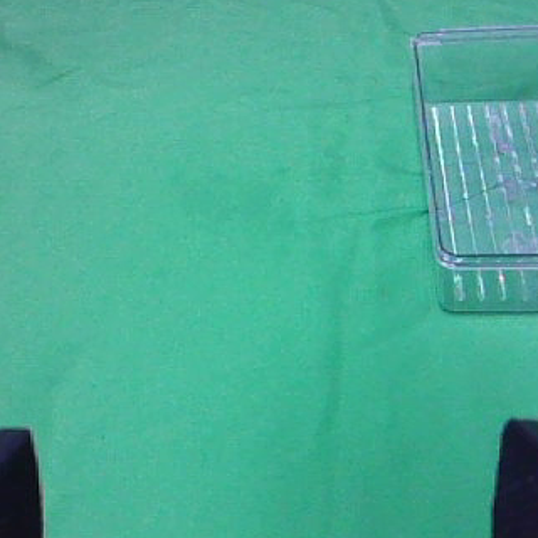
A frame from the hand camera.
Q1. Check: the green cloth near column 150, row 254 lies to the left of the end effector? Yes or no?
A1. yes

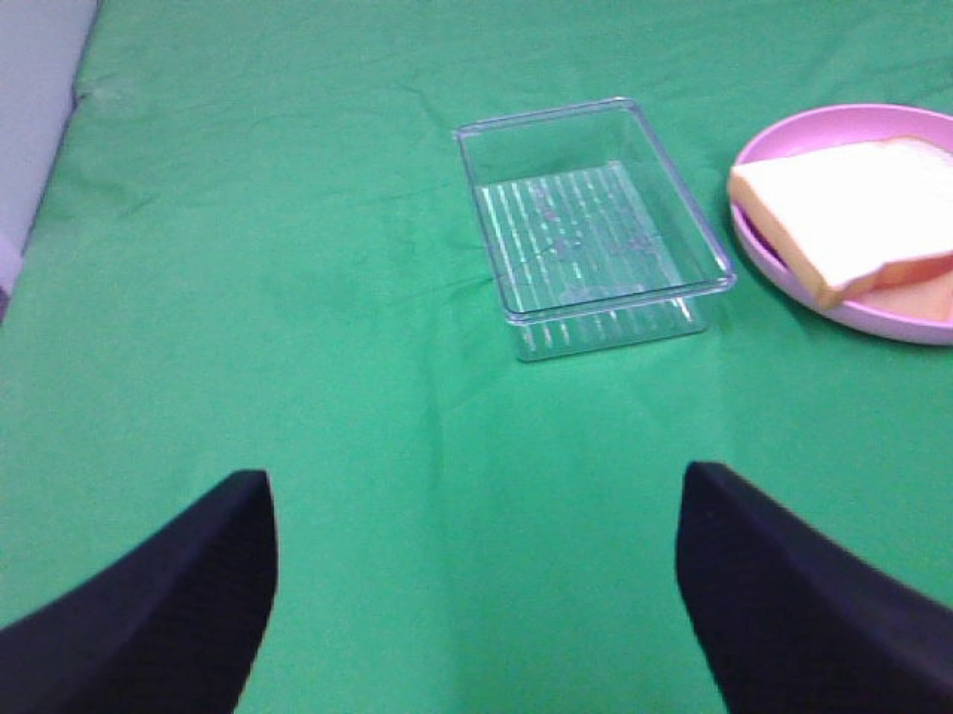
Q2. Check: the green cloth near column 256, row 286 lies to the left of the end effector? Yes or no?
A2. yes

